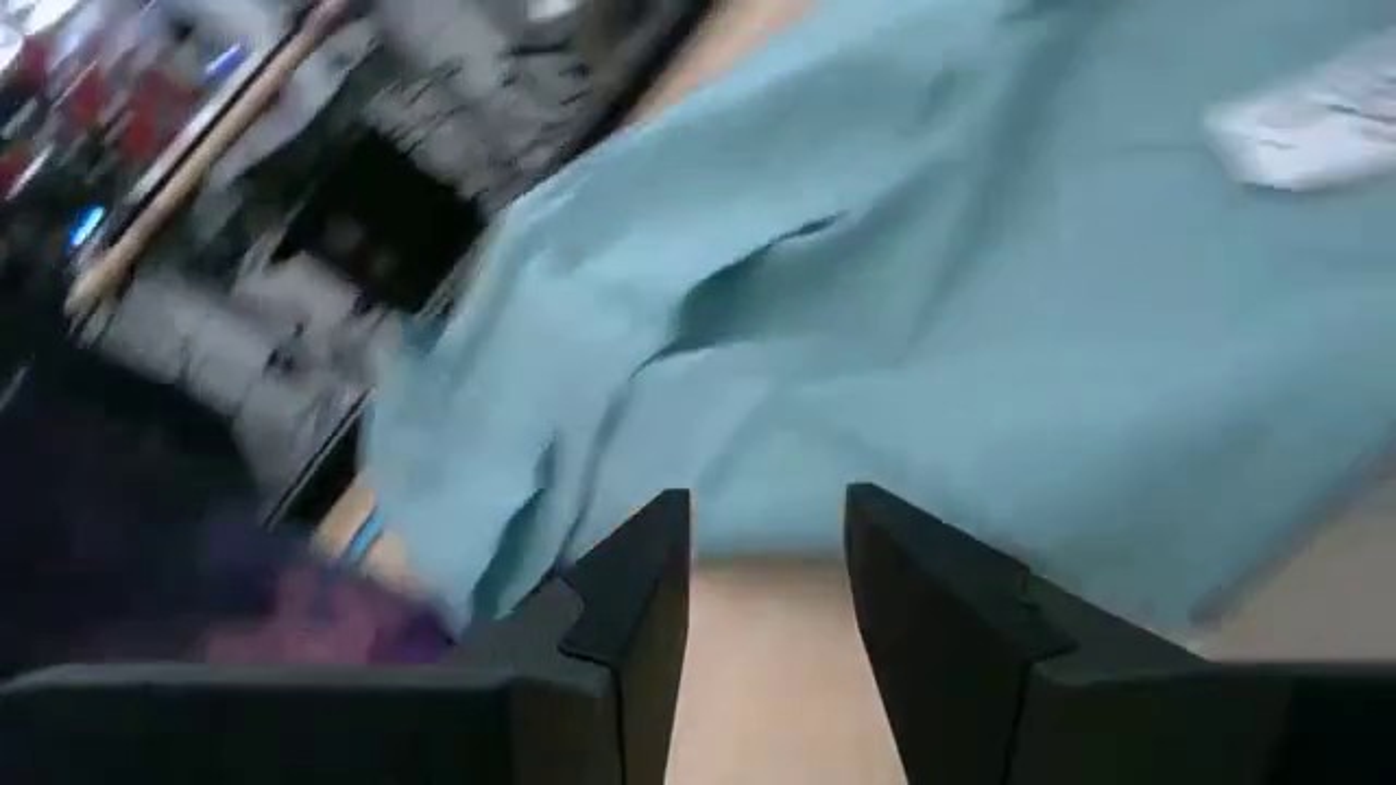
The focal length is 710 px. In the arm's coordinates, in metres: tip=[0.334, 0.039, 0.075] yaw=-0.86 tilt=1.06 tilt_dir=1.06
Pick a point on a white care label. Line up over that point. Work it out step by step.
White care label: pixel (1305, 134)
Spot straight below the gripper: (935, 656)
Gap right in the picture ~ 0.122 m
Gap up in the picture ~ 0.116 m
Picture right, in the arm's axes = (cos(yaw), sin(yaw)) = (cos(-0.86), sin(-0.86)) = (0.652, -0.758)
Picture up, in the arm's axes = (-sin(yaw), cos(yaw)) = (0.758, 0.652)
Move = gap right * picture right + gap up * picture up = 0.122 * (0.652, -0.758) + 0.116 * (0.758, 0.652) = (0.167, -0.017) m
Goal = tip + move = (0.334, 0.039) + (0.167, -0.017) = (0.501, 0.022) m
Length of the move = sqrt(0.167**2 + (-0.017)**2) = 0.168 m
Lined up before the move (within 0.02 m)? 0.168 >= 0.02, so no
